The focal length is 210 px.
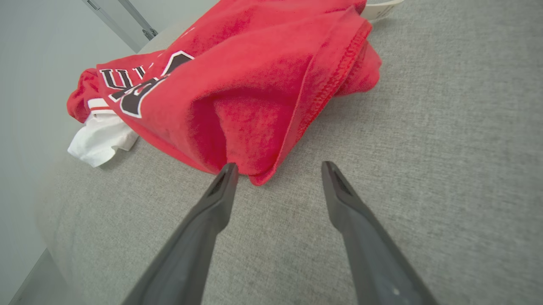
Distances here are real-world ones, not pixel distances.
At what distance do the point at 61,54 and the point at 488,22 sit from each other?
100.7 cm

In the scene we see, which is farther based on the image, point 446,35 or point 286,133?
point 446,35

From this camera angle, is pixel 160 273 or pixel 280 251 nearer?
pixel 160 273

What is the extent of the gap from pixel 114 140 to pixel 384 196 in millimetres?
268

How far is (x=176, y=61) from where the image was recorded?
20.6 cm

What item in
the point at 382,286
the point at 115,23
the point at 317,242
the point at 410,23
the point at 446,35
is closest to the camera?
the point at 382,286

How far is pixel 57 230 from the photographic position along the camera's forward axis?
9.68 inches

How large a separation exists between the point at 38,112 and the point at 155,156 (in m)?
0.77

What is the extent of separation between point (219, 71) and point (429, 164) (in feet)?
0.41

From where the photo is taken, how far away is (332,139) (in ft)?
0.47

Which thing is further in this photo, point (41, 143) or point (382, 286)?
point (41, 143)

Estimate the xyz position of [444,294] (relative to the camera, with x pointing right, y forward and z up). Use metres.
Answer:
(0.075, 0.088, -0.063)

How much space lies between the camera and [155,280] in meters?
0.06

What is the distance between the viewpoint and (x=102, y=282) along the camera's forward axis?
17.8 cm

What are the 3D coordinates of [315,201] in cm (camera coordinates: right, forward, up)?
(2.7, 12.8, -3.1)

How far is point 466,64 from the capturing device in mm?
134

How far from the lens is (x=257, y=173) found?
0.14 m

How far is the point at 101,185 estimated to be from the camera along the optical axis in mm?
237

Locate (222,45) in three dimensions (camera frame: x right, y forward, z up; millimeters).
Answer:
(-31, 129, 66)

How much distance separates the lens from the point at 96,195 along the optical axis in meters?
0.23

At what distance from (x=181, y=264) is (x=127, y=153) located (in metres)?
0.23

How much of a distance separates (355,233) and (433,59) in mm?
147

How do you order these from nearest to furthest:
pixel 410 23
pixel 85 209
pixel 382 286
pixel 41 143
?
pixel 382 286
pixel 410 23
pixel 85 209
pixel 41 143
